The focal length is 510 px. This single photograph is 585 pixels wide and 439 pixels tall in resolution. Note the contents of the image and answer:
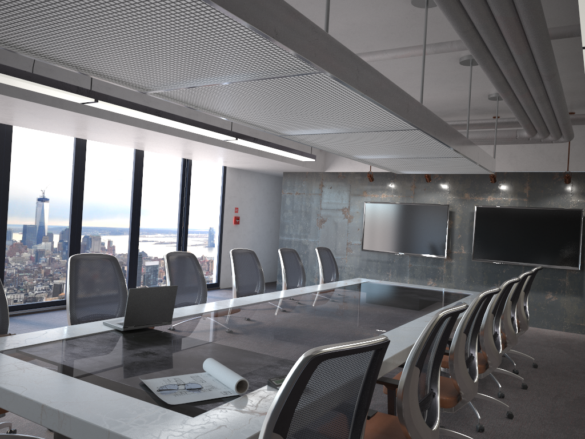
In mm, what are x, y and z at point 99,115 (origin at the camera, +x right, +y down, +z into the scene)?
(-2175, -1173, 5698)

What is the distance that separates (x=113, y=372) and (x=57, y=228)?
226 inches

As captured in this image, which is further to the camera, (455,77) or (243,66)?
(455,77)

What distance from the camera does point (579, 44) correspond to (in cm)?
485

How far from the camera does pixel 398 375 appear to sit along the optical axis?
3634 mm

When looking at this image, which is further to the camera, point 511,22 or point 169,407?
point 511,22

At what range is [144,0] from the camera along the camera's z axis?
191 cm

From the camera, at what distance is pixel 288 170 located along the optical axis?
34.4 ft

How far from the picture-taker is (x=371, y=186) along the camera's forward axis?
9.81m

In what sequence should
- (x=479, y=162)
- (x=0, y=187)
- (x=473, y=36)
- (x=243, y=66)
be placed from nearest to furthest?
(x=243, y=66)
(x=473, y=36)
(x=479, y=162)
(x=0, y=187)

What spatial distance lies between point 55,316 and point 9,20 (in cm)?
564

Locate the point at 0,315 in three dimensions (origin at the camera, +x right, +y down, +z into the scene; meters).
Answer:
(-1.83, 0.60, 3.18)

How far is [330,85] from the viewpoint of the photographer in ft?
9.68

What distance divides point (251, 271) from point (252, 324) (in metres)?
2.00

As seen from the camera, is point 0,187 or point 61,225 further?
point 61,225

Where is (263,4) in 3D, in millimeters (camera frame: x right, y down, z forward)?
(-120, -896, 2111)

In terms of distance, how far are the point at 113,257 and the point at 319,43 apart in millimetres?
2523

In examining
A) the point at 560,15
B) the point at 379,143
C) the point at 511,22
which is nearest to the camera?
the point at 511,22

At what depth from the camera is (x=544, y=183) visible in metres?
8.25

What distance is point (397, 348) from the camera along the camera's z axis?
318 centimetres

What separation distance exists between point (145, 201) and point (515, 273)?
21.1 feet

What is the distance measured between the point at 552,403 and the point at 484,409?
750 millimetres

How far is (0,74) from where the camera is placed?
146 inches
